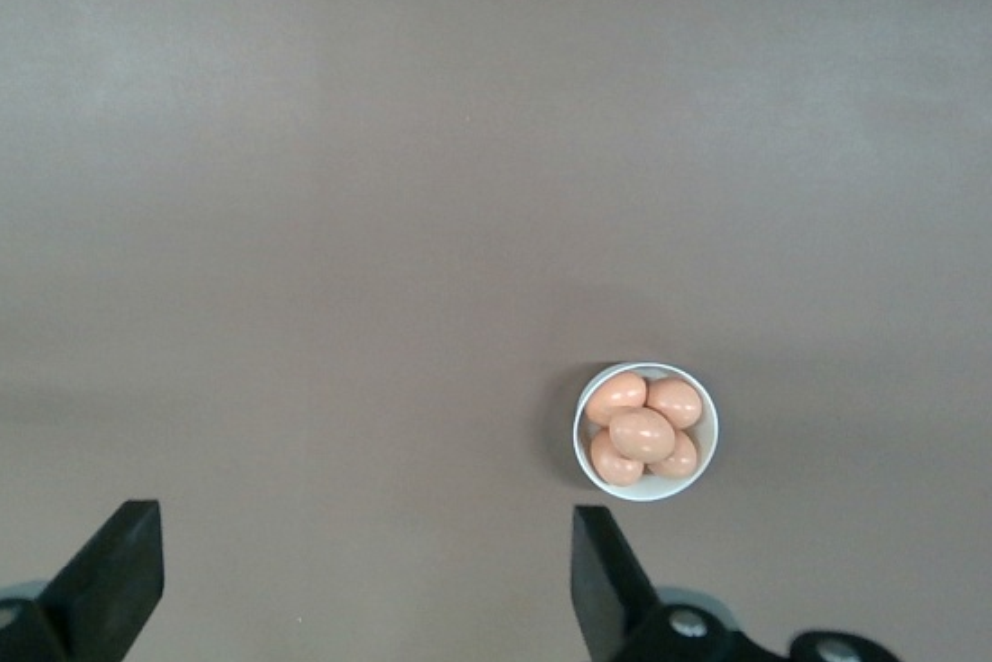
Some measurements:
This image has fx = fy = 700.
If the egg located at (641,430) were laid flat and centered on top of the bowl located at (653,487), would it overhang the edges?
no

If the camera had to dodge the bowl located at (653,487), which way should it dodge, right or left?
left

